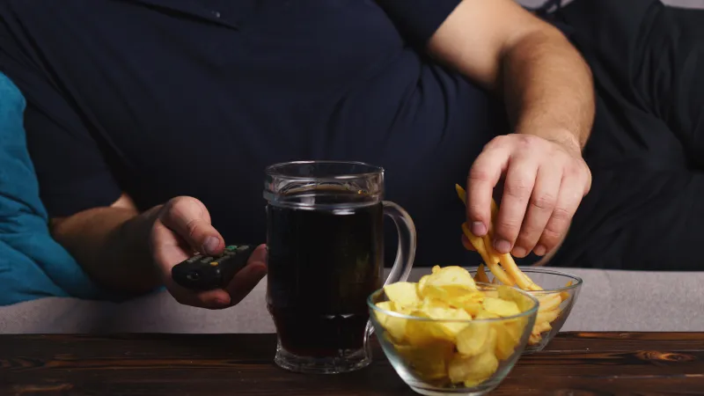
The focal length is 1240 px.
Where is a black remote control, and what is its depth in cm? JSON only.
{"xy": [211, 268], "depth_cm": 106.1}
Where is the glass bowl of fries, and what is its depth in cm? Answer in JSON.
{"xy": [547, 299], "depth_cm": 100.7}
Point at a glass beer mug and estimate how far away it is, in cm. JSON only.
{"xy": [327, 260], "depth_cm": 95.7}
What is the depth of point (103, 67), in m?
1.590
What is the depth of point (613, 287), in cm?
141.4
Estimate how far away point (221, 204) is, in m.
1.580
